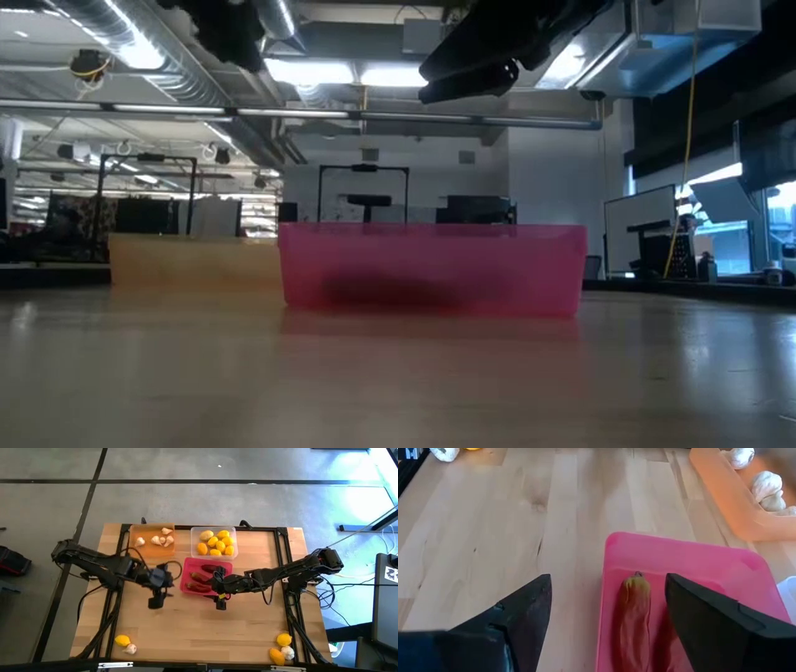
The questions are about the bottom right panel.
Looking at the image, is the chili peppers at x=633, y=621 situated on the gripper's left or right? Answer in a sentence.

Relative to the gripper, the chili peppers at x=633, y=621 is on the right.

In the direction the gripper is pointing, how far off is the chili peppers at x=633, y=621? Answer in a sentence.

The along-axis distance from the fingertips to the chili peppers at x=633, y=621 works out to 10.2 cm.

